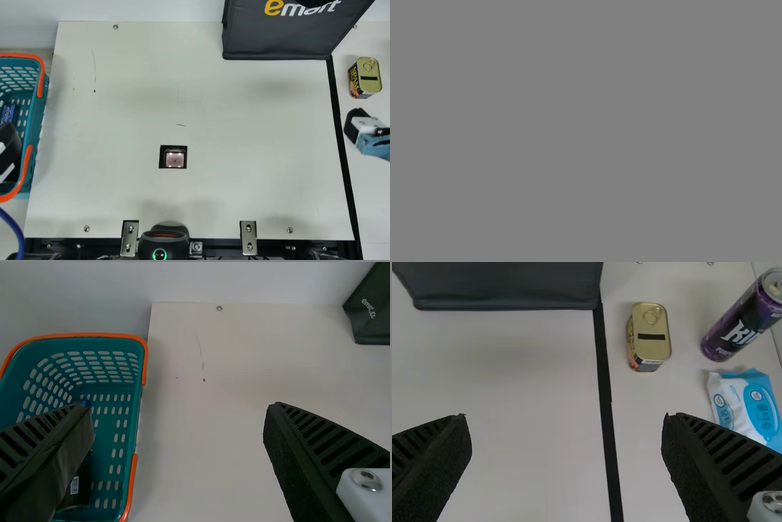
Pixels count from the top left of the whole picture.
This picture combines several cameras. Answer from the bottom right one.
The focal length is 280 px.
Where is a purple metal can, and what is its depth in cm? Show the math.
Location: (745, 326)
Edge pixels: (736, 301), (766, 330)
Size in pixels = √((766 - 736)² + (330 - 301)²) = 42 px
Real size ≈ 5.5 cm
Distance from the camera = focal length · real size / size in pixels = 280 · 5.5 / 42 = 36.7 cm
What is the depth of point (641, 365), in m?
0.426
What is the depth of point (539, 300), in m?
0.455
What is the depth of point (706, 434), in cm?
9.8
